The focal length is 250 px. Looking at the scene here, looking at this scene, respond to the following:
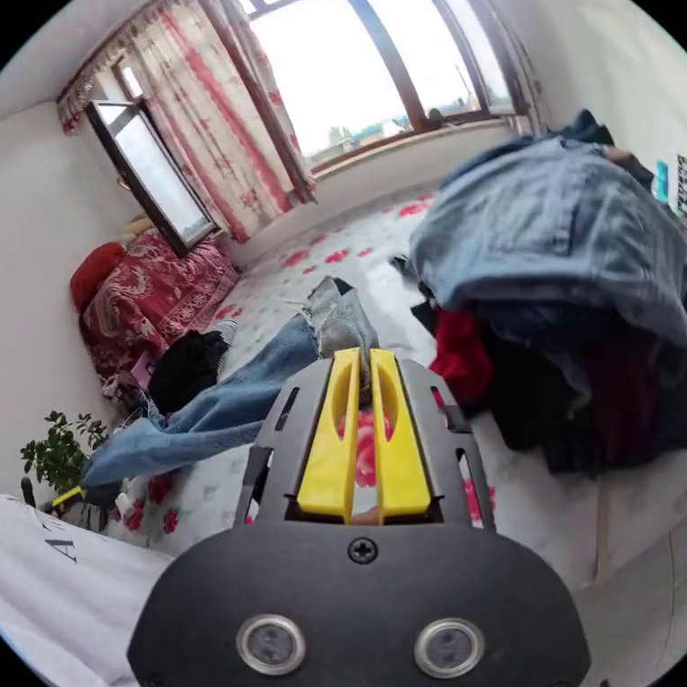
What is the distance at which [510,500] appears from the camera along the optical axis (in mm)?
265

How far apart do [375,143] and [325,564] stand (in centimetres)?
190.5

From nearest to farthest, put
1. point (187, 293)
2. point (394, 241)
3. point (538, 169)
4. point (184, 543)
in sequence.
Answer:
1. point (538, 169)
2. point (184, 543)
3. point (394, 241)
4. point (187, 293)

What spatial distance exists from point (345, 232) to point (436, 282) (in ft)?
3.670

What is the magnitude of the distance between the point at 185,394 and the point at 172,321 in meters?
0.580

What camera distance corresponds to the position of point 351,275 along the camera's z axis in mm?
963

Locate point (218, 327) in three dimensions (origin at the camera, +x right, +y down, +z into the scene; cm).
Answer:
(-54.2, -7.2, 102.5)

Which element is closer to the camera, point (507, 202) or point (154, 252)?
point (507, 202)

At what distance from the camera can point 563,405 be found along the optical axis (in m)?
0.257

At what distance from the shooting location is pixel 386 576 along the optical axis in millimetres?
37

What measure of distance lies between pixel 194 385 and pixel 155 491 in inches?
15.12

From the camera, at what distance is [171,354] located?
2.792ft

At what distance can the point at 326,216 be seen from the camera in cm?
159.9

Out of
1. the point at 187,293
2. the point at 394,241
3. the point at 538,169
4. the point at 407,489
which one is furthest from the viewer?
the point at 187,293

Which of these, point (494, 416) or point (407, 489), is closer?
point (407, 489)

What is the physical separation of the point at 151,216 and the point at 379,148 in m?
1.455

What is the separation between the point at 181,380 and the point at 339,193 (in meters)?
1.410

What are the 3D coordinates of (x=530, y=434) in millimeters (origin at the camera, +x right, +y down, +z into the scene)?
(272, 129, 290)

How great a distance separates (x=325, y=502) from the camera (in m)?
0.058

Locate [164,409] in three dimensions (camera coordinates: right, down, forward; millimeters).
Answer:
(-676, 235, 793)

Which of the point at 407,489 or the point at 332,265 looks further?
the point at 332,265

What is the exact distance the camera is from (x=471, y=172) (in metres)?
0.380

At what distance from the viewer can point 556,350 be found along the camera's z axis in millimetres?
223
